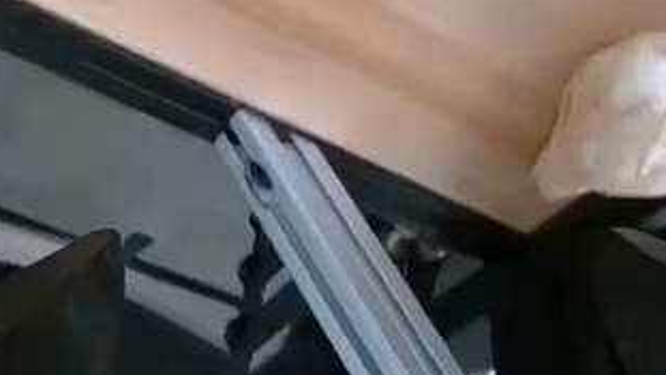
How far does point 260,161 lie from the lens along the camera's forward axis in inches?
8.08

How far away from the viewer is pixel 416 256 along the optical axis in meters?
0.243

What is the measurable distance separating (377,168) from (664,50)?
0.306ft

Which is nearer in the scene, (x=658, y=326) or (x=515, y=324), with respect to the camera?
(x=658, y=326)

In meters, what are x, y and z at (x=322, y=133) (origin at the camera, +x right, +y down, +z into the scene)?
(-0.003, -0.017, 0.212)

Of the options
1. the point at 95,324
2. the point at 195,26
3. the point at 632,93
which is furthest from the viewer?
the point at 195,26

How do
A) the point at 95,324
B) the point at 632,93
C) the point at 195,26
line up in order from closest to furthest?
the point at 95,324
the point at 632,93
the point at 195,26

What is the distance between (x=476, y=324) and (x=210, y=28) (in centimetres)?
12.9

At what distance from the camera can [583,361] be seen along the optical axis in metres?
0.197

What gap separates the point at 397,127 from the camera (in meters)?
0.208

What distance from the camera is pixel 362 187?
0.224m

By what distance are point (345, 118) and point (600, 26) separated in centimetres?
7.4

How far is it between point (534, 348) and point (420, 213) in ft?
0.178

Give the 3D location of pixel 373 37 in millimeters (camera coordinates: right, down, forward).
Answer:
(11, -40, 184)

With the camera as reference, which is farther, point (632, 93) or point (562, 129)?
point (562, 129)

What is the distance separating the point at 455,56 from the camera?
0.187 meters

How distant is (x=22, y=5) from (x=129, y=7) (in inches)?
1.20

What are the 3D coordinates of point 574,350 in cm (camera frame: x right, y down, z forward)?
(6.8, 4.5, 20.1)

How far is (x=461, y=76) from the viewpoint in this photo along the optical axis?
19.1cm

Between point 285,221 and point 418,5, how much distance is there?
0.070m

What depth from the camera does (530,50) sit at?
0.603 feet

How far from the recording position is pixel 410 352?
182 mm
